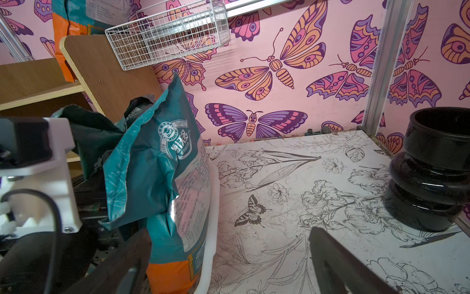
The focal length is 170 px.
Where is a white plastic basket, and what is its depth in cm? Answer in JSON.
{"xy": [188, 30], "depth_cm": 50.2}
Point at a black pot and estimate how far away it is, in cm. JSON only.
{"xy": [415, 193], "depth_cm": 26.7}
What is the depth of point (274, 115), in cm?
61.9
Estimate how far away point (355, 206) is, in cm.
35.1
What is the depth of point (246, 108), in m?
0.620
